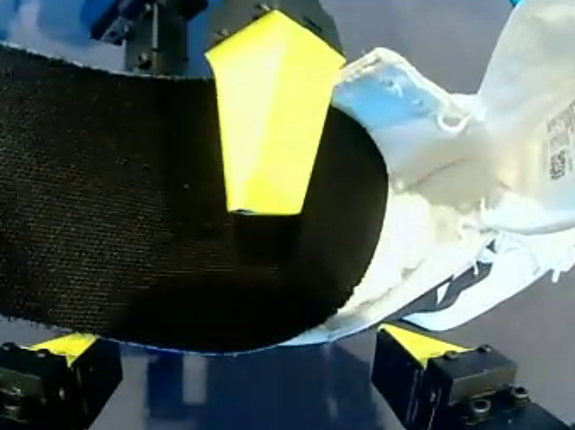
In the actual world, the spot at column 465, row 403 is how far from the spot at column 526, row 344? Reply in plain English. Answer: Straight-line distance, the spot at column 465, row 403 to the spot at column 526, row 344: 0.182 meters.
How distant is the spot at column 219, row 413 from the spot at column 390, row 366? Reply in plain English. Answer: The spot at column 390, row 366 and the spot at column 219, row 413 are 0.118 meters apart.
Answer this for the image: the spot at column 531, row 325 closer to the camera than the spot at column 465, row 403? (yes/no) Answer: no
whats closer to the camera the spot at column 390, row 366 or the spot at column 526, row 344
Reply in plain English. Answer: Between the spot at column 526, row 344 and the spot at column 390, row 366, the nearer to the camera turns out to be the spot at column 390, row 366.
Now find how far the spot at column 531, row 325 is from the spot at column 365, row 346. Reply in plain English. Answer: Measured in 3D, the distance from the spot at column 365, row 346 to the spot at column 531, row 325 is 0.126 meters.
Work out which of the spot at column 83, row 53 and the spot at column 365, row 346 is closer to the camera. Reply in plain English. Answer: Measured from the camera, the closer of the spot at column 83, row 53 and the spot at column 365, row 346 is the spot at column 365, row 346.
